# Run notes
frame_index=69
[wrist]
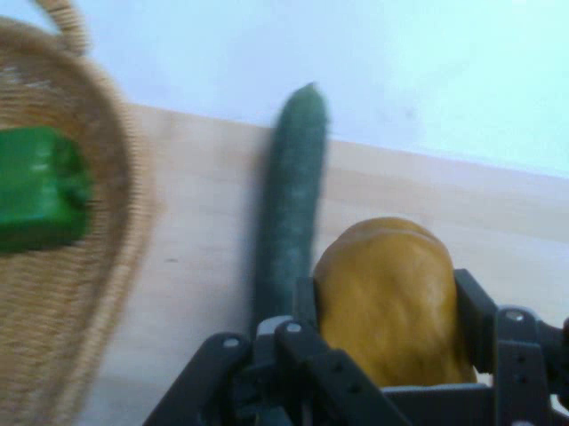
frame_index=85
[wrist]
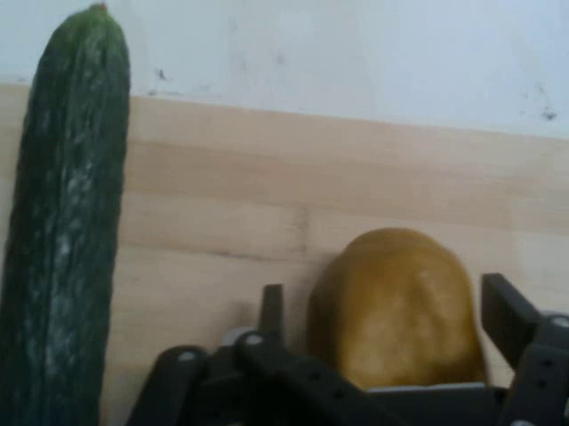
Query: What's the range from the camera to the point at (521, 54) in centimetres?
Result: 27.9 cm
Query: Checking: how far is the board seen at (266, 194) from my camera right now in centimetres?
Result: 24.5 cm
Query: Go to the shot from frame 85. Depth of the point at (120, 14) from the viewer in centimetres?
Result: 28.0 cm
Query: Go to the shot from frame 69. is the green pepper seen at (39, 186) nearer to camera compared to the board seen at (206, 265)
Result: yes
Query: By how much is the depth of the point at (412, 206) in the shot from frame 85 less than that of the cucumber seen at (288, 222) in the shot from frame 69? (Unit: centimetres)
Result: 9.7 cm
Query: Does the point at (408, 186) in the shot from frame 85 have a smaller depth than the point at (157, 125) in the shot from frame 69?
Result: yes
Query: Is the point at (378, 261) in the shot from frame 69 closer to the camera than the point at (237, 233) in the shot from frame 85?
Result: yes
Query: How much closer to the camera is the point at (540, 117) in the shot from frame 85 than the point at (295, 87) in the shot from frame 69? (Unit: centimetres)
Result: 14.5 cm
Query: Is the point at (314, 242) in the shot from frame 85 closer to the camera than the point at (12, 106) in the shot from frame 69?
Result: yes
